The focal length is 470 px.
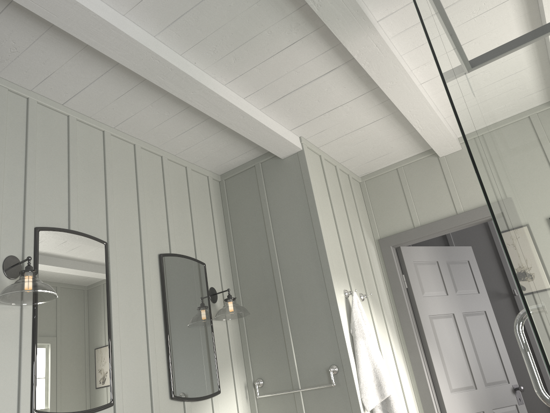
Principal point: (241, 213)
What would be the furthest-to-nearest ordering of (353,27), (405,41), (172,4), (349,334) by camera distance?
1. (349,334)
2. (405,41)
3. (353,27)
4. (172,4)

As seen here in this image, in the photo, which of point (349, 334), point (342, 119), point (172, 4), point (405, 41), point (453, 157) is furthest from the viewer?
point (453, 157)

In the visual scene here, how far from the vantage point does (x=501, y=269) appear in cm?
451

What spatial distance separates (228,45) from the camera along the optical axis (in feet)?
7.88

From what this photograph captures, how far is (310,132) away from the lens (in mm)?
3319

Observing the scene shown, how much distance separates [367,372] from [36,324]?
6.06 feet

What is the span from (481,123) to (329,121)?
2.41m

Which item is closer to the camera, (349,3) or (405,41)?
(349,3)

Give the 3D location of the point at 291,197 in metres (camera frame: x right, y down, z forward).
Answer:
(0.35, -0.12, 3.30)

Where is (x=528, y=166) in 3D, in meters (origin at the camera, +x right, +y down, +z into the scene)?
(0.48, -0.08, 0.79)

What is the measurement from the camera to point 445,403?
3408 millimetres

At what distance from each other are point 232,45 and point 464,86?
1704 mm

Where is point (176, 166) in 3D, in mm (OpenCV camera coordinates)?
(-459, -334, 3339)

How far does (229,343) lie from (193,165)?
1.29 metres

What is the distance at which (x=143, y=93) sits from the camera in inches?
105

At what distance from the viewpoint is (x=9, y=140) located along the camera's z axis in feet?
7.61

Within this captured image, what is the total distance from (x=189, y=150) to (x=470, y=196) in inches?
83.7

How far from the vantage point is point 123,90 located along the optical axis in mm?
2604

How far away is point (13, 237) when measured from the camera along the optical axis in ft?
7.09

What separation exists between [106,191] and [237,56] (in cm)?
105

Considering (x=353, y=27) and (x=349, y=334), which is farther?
(x=349, y=334)

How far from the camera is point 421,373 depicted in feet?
11.4

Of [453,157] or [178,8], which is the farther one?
[453,157]
